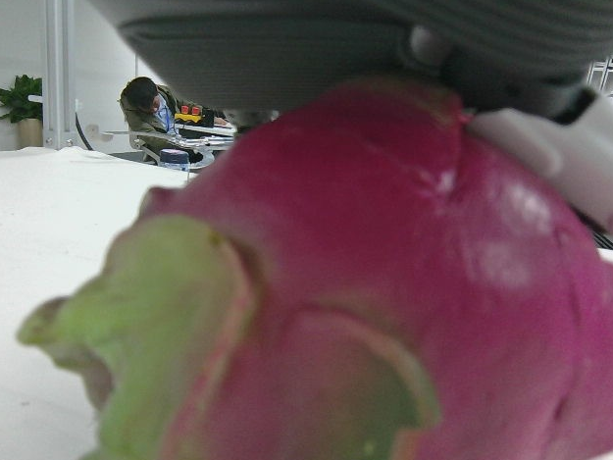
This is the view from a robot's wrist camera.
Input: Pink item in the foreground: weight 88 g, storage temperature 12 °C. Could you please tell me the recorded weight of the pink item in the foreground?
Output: Its recorded weight is 88 g.
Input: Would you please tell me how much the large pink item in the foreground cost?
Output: Sorry, the photo can't show that.
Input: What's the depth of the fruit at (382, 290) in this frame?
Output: 59 millimeters.
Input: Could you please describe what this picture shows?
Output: A large pink dragon fruit with green scales fills the foreground beneath grey gripper parts, with a white surface, a seated person and a potted plant behind it.
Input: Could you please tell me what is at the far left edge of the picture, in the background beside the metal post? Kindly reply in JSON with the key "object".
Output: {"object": "potted plant"}
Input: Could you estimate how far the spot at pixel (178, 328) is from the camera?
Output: 65 millimeters.
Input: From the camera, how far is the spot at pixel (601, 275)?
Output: 69 millimeters.
